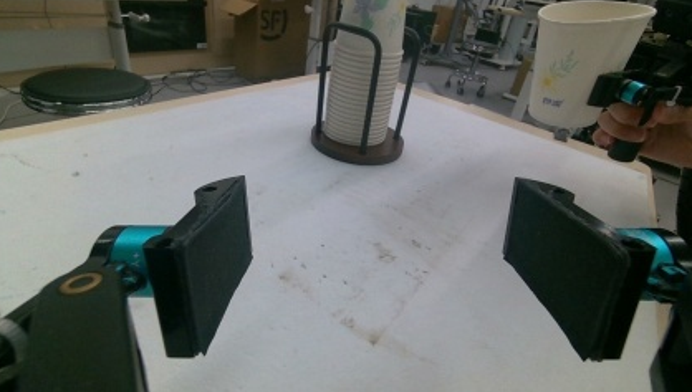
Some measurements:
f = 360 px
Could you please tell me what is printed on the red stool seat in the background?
The stool seat is black, not red.
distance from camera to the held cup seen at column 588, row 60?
25.5 cm
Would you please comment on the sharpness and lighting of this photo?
The photo is evenly lit but a little soft and grainy.
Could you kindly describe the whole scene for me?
A gripper with two dark, flat jaws is open over a white tabletop that has some dirty marks on it. Toward the far side, a stack of paper cups stands in a holder with dark metal loops, and on the right a hand is near a mechanism by another paper cup. The background looks like a workroom, with a round stool, a cardboard box and a wheeled chair.
